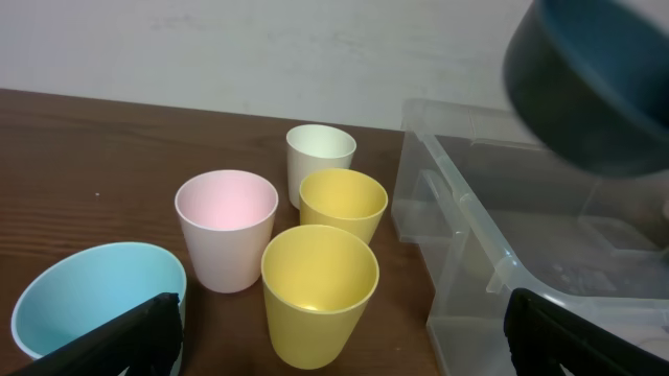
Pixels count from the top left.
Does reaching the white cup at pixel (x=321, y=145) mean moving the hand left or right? Left.
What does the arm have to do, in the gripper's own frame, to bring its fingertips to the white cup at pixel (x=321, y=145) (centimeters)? 2 cm left, 5 cm down, 30 cm forward.
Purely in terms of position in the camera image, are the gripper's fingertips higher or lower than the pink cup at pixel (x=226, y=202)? Lower.
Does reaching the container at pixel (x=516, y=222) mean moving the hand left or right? Right.
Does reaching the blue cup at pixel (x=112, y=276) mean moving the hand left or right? Left.
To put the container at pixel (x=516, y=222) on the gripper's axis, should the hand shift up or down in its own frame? Down.
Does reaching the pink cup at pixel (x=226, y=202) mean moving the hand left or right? Left.
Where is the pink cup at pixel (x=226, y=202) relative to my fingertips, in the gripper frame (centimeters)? 10 cm left, 7 cm down, 19 cm forward.
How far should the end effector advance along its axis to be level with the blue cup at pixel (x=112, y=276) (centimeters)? 9 cm.
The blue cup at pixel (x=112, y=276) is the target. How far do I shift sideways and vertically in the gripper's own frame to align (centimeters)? 14 cm left, 7 cm down.
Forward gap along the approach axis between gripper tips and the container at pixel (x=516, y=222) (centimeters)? 30 cm.
